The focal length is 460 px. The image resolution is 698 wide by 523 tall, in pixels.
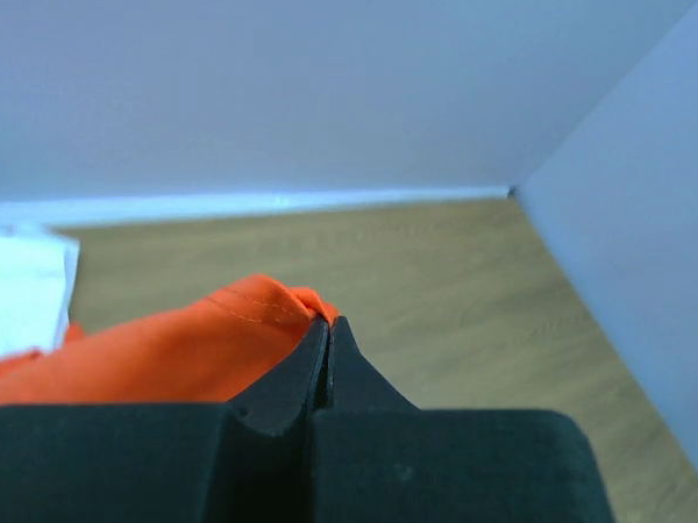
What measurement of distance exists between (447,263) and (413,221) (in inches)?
3.83

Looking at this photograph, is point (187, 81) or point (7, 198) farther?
point (7, 198)

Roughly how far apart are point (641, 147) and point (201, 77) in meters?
0.73

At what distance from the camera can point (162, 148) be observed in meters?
0.58

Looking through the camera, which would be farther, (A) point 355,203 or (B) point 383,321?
(A) point 355,203

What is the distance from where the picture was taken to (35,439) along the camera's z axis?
32mm

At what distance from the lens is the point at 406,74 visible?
62.1cm

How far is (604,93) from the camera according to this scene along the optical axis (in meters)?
0.82

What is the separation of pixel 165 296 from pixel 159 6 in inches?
12.61

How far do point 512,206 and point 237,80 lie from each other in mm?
644

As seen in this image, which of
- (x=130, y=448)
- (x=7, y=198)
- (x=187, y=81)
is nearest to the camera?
(x=130, y=448)

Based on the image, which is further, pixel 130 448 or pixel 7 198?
pixel 7 198

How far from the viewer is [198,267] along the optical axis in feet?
1.99

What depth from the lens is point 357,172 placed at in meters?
0.76

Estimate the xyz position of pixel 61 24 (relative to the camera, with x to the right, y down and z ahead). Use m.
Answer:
(-0.266, -0.218, 0.418)

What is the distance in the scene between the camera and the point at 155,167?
59.9 cm

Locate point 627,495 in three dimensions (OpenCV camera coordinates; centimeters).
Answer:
(40.4, 34.0, 64.8)

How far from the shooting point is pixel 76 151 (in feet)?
1.76

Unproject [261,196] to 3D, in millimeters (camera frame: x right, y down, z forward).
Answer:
(-137, -100, 712)

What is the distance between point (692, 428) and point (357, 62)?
31.92 inches

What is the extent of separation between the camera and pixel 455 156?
0.82 m

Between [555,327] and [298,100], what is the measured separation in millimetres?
575

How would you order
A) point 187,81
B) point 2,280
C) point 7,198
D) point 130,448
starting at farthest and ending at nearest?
1. point 7,198
2. point 187,81
3. point 2,280
4. point 130,448
